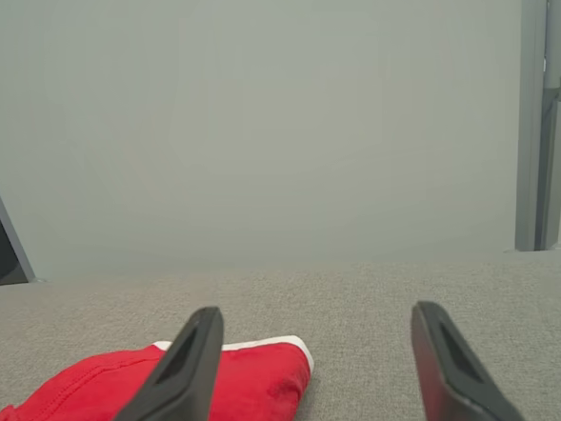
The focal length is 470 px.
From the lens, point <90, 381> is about 28.4 cm away.
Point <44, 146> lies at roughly 90.0 cm from the camera.
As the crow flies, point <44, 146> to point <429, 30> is 68.0 cm.
